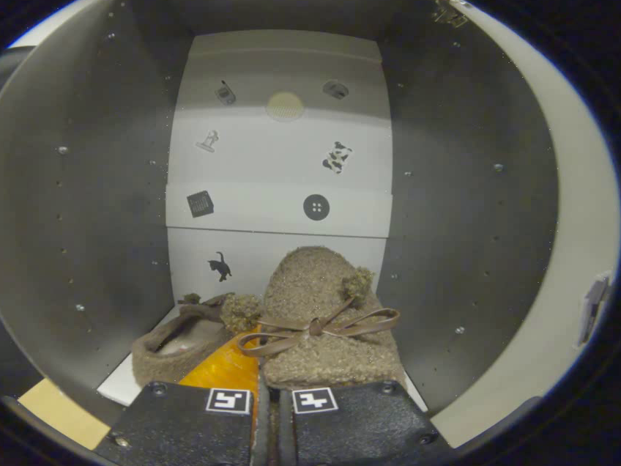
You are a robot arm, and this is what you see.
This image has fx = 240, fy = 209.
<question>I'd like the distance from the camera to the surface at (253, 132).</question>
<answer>12.7 in.</answer>
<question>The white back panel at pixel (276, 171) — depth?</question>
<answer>13.1 in.</answer>
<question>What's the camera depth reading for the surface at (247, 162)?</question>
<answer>12.8 in.</answer>
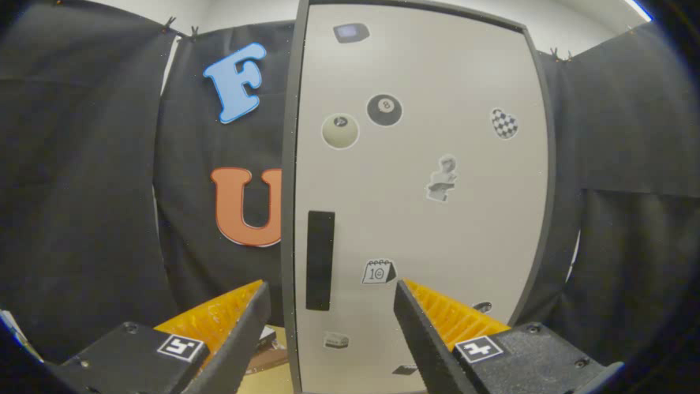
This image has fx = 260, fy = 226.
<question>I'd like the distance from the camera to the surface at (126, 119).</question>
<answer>26.3 in.</answer>
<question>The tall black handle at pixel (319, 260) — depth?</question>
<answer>11.9 in.</answer>
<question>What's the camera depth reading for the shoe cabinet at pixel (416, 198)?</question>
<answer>11.6 in.</answer>
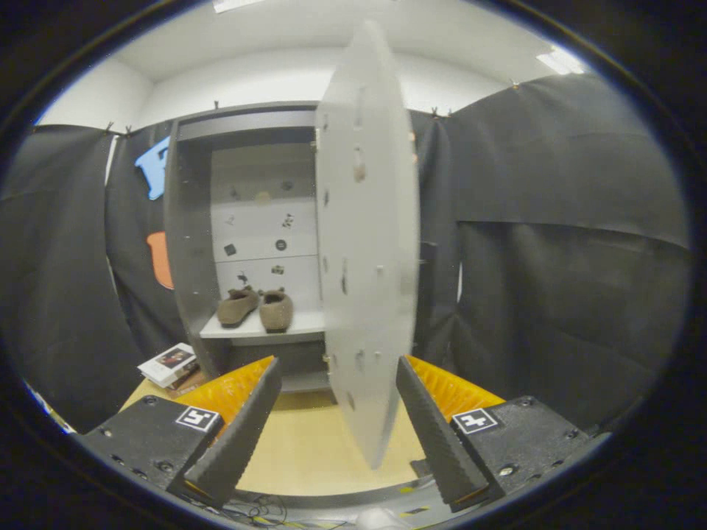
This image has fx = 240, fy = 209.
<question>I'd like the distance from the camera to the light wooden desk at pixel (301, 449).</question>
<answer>16.9 in.</answer>
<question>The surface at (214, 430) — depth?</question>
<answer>2.3 in.</answer>
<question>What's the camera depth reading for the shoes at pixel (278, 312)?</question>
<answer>21.1 in.</answer>
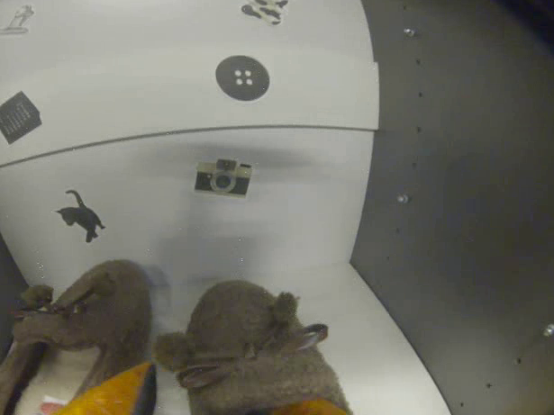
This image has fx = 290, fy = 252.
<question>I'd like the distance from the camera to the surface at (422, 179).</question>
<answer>8.2 in.</answer>
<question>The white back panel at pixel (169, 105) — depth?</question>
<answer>7.5 in.</answer>
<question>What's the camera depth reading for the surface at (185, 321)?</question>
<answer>8.7 in.</answer>
